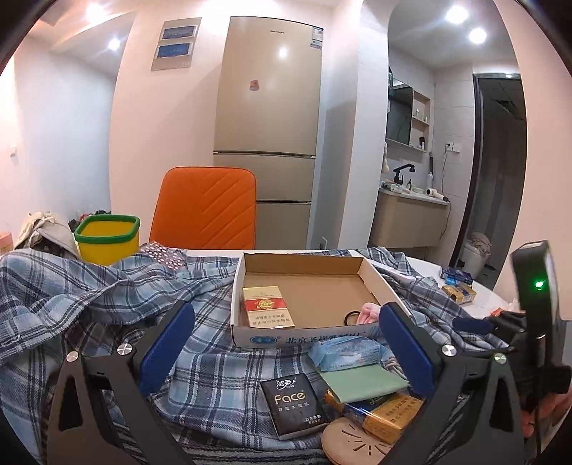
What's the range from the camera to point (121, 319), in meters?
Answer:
0.179 m.
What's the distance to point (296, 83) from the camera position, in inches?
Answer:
36.1 in.
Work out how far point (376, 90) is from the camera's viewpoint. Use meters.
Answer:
1.067 m.
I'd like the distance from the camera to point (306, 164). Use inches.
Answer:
43.1 in.
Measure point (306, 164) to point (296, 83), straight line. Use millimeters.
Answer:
446 mm.
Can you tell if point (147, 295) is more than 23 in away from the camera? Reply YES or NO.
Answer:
NO.
